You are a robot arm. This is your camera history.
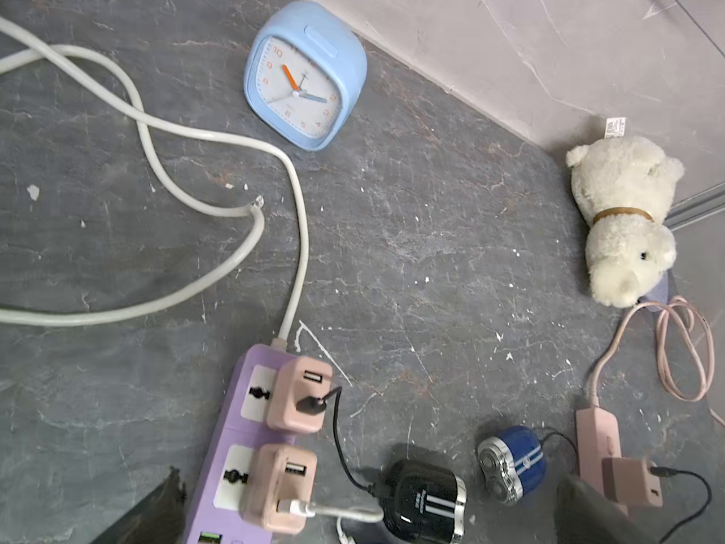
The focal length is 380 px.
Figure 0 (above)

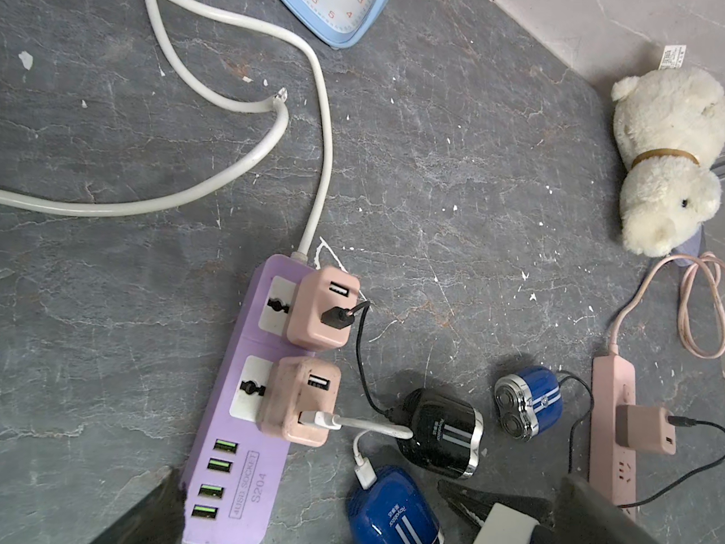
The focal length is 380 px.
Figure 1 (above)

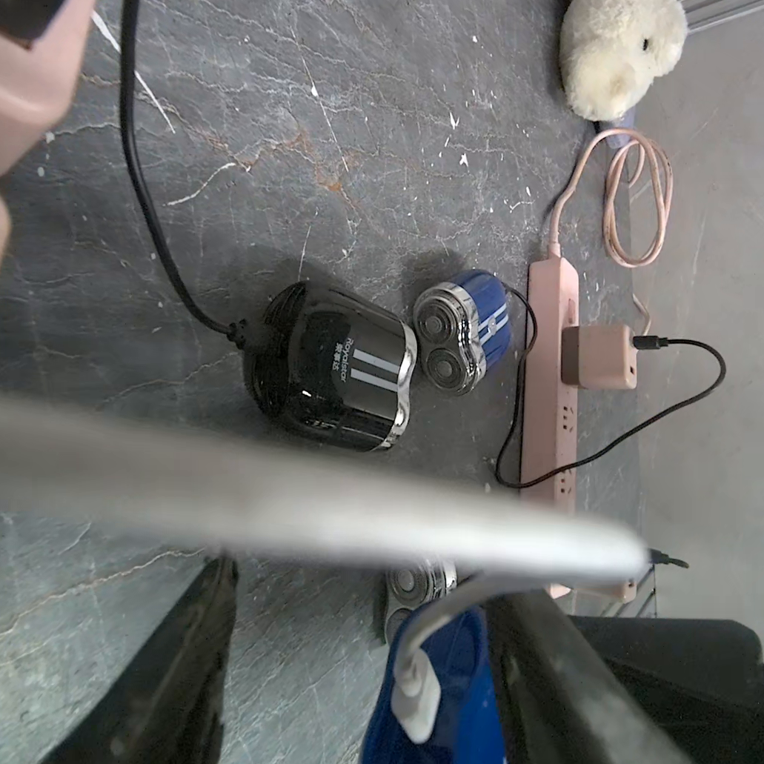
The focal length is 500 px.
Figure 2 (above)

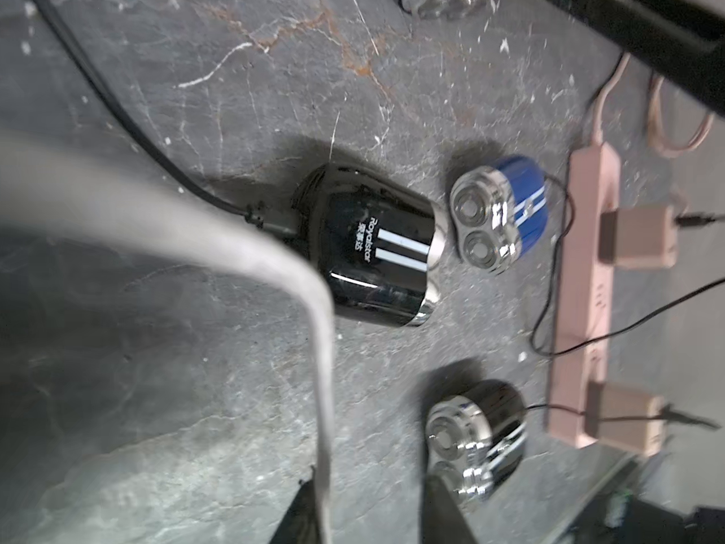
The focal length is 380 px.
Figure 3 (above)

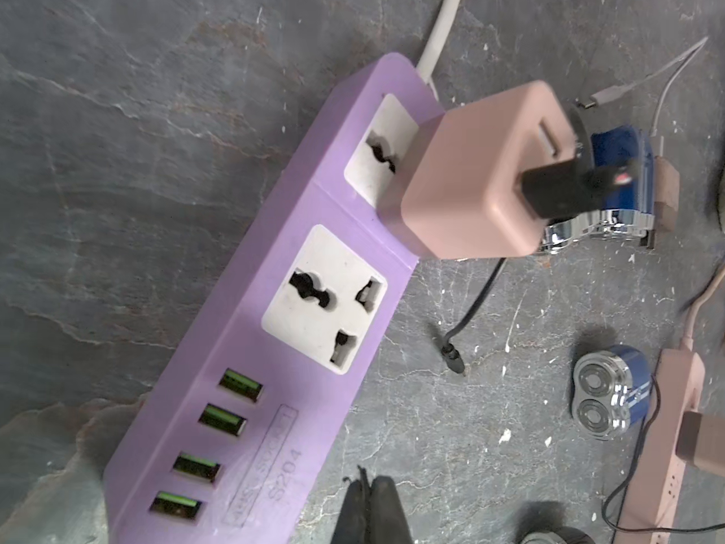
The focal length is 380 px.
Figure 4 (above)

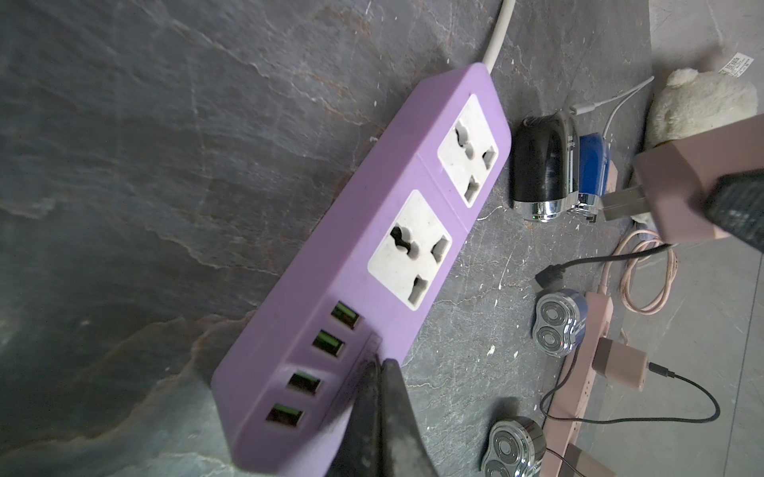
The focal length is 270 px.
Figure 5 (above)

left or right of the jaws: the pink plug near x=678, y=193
Hmm, right.
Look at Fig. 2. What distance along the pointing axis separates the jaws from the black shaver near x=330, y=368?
3.3 in from the fingertips.
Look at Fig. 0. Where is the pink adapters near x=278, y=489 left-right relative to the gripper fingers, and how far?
1.9 in left to line up with the pink adapters near x=278, y=489.
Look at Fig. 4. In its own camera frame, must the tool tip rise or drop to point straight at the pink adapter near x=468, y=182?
Shift up, then it points at the pink adapter near x=468, y=182.
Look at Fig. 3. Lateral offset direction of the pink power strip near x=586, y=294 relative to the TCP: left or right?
Right, judging by the image.
